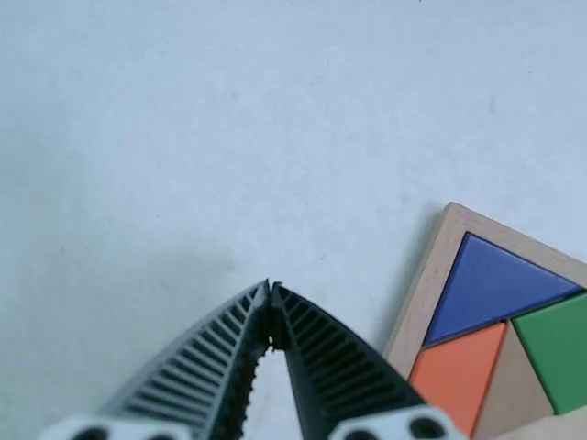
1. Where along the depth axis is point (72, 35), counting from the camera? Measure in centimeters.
Close to 19.7 centimeters.
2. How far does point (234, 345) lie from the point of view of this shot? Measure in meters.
Looks like 0.101 meters.
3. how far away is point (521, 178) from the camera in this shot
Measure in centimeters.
Depth: 18.1 centimeters.
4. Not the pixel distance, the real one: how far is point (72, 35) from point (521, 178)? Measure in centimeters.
Roughly 21.6 centimeters in a straight line.
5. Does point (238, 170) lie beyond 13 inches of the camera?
No.
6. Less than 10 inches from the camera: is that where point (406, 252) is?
Yes.
